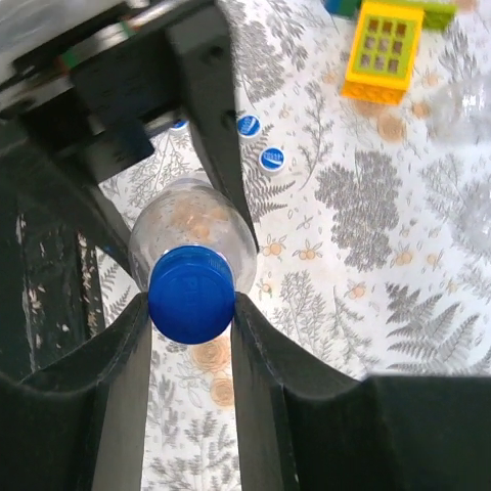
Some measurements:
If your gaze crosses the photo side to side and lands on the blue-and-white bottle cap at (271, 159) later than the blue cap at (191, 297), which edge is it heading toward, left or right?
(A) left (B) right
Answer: B
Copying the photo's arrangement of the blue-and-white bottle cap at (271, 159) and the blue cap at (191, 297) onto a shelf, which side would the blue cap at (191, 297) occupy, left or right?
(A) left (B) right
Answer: A
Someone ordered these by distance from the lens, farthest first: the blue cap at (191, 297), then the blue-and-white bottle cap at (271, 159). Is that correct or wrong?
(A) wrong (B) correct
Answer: A
